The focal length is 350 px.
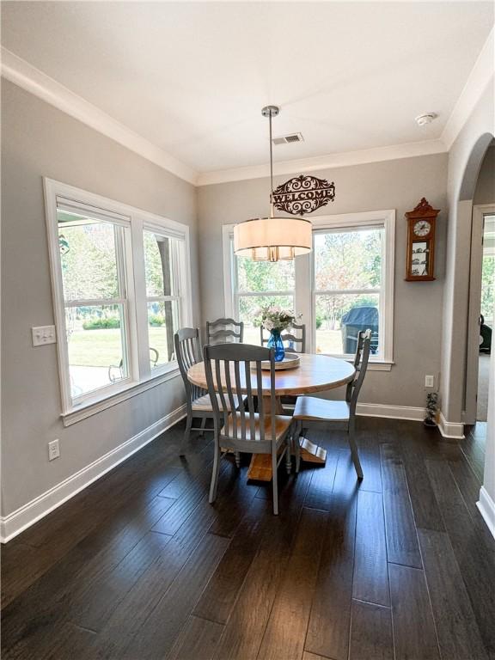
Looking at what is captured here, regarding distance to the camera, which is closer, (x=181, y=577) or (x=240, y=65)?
(x=181, y=577)

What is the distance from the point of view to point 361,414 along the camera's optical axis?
3.80 meters

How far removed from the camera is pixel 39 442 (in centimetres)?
220

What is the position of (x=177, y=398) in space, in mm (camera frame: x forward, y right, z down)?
(3783, -762, 743)

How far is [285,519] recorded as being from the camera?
2.12 metres

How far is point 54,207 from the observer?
2254 millimetres

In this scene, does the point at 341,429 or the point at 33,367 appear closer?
the point at 33,367

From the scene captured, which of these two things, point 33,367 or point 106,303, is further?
point 106,303

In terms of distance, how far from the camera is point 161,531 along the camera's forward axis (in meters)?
2.04

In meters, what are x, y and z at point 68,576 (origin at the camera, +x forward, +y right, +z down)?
(1.74, -0.89, 1.23)

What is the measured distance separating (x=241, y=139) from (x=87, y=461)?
2.96 m

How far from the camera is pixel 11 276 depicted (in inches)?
78.6

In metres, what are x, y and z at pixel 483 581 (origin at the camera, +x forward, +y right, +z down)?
(1.64, 1.11, 1.19)

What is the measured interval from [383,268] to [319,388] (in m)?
1.95

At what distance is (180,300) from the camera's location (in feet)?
12.9

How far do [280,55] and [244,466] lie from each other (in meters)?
2.78

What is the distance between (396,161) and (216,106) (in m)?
1.91

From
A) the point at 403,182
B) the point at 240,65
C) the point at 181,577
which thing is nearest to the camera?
the point at 181,577

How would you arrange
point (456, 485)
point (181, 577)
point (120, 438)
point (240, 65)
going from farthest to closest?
point (120, 438) > point (456, 485) > point (240, 65) > point (181, 577)

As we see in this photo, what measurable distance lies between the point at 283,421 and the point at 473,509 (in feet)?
4.18

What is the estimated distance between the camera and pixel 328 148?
3.38 m

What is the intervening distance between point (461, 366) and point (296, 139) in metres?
2.53

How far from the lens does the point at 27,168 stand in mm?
2076
